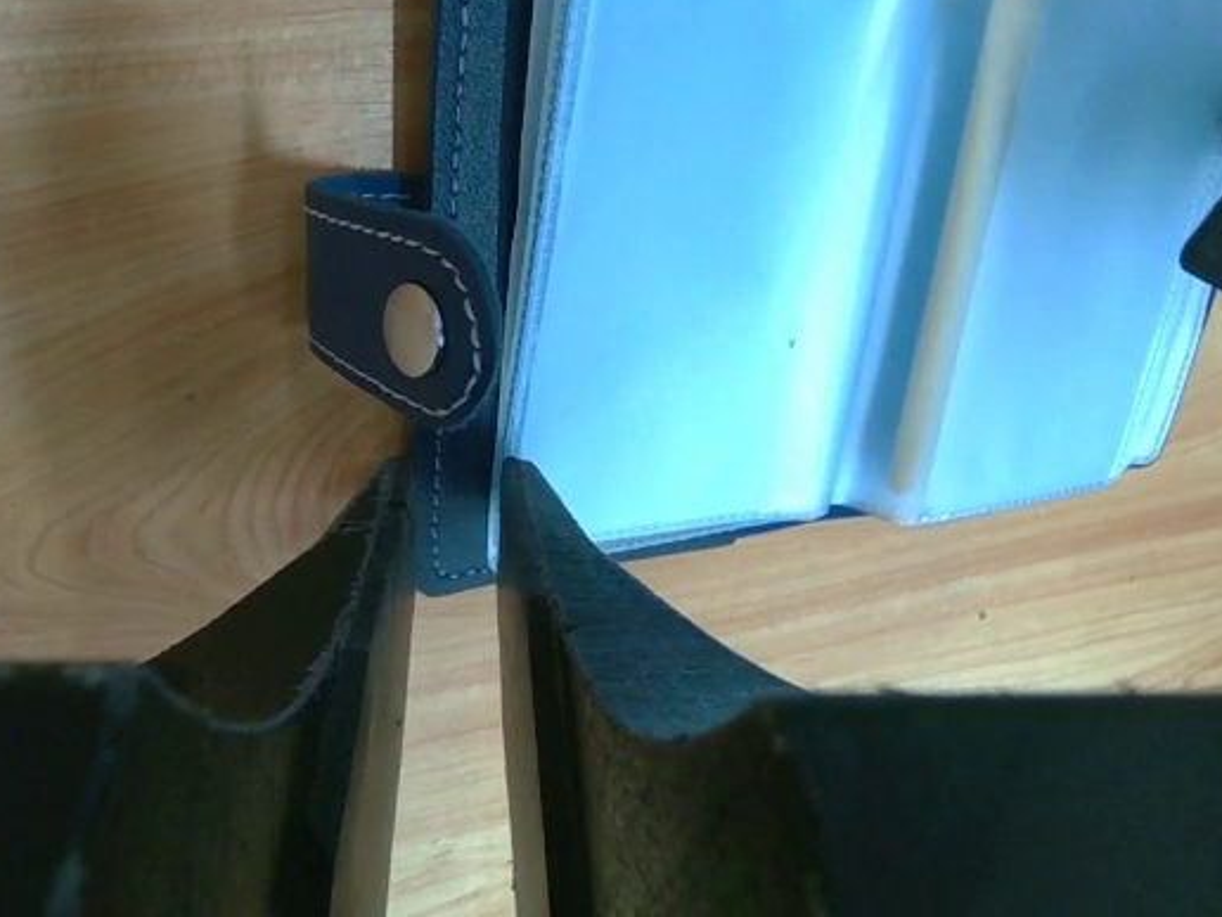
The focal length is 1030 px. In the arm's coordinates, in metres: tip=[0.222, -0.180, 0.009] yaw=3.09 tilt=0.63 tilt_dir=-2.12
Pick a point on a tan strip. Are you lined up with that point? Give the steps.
Tan strip: pixel (957, 231)
Spot straight below the gripper: (454, 478)
Error right in the image: about 0.077 m
Error up in the image: about 0.034 m
Image right, in the arm's axes = (cos(yaw), sin(yaw)) = (cos(3.09), sin(3.09)) = (-0.999, 0.052)
Image up, in the arm's axes = (-sin(yaw), cos(yaw)) = (-0.052, -0.999)
Move = error right * image right + error up * image up = 0.077 * (-0.999, 0.052) + 0.034 * (-0.052, -0.999) = (-0.079, -0.030) m
Goal = tip + move = (0.222, -0.180) + (-0.079, -0.030) = (0.143, -0.210) m
Distance to move = sqrt((-0.079)^2 + (-0.030)^2) = 0.085 m
Lined up (within 0.02 m)? 0.085 >= 0.02, so no
